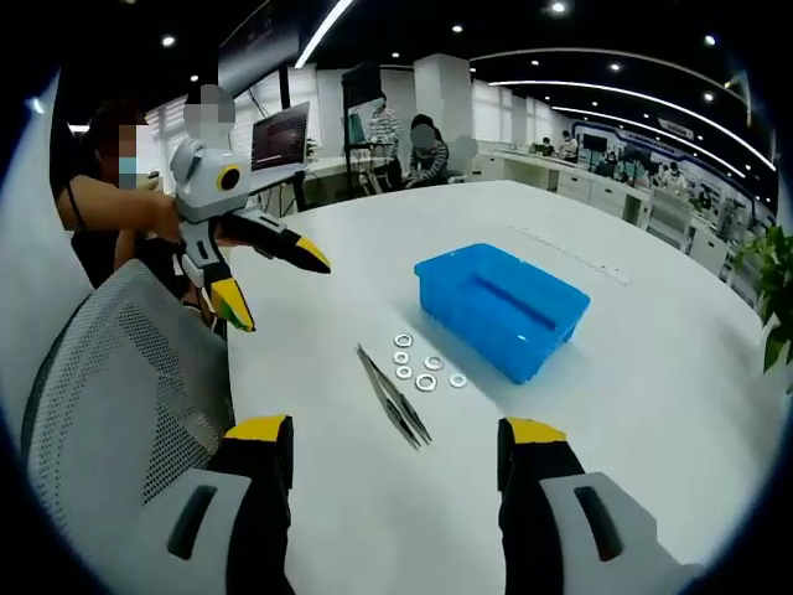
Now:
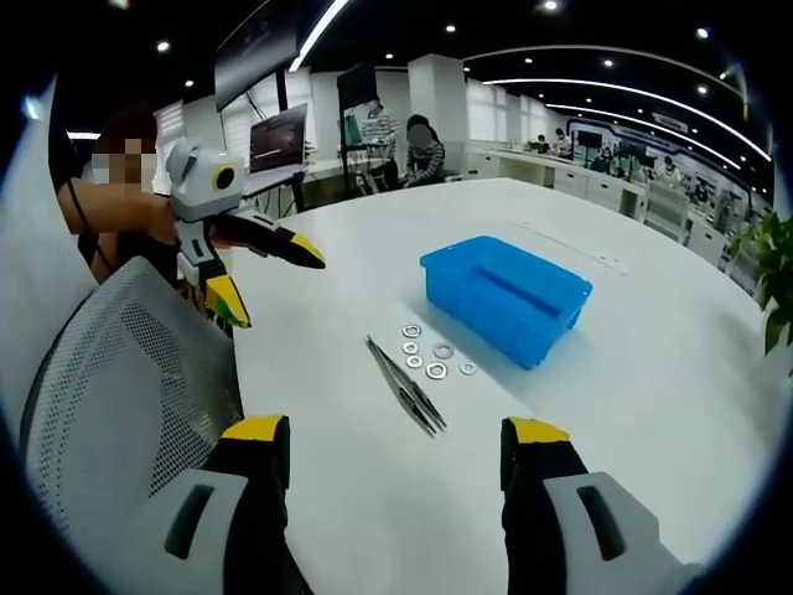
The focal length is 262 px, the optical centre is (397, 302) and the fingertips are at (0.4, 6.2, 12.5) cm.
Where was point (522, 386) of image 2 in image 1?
[512, 400]
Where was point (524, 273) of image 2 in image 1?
[522, 283]
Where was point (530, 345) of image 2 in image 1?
[523, 358]
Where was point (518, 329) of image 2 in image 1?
[511, 342]
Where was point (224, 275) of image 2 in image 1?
[229, 278]
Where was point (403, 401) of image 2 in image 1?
[390, 413]
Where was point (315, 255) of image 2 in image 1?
[320, 260]
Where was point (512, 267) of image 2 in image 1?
[509, 276]
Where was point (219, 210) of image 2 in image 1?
[224, 210]
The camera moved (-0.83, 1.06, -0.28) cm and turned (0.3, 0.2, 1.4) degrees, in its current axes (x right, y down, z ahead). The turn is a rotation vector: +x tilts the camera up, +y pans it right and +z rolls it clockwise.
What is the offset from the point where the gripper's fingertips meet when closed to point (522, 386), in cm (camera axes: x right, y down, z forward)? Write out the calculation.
Match in image 1: (512, 400)
Lens distortion: too large to triangulate
Depth by eye ≈ 20.0 cm
Right of the camera ≈ 10.7 cm
Down from the camera ≈ 7.2 cm
From the fingertips = (right, down, depth) − fingertips = (10.7, 7.2, 20.0) − (0.4, 6.2, 12.5) = (10.3, 1.0, 7.5) cm
Between the fingers? no
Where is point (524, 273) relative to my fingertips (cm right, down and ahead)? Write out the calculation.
Match in image 1: (522, 283)
Lens distortion: small
With the camera's turn undone = (522, 283) rotated by (-0.3, -0.2, -1.4) degrees = (520, 281)
Shift in y = 281 − 273 = 8 px, too small to triangulate
Depth by eye ≈ 30.0 cm
Right of the camera ≈ 15.9 cm
Down from the camera ≈ -3.7 cm
From the fingertips = (right, down, depth) − fingertips = (15.9, -3.7, 30.0) − (0.4, 6.2, 12.5) = (15.5, -9.9, 17.5) cm
Between the fingers? no
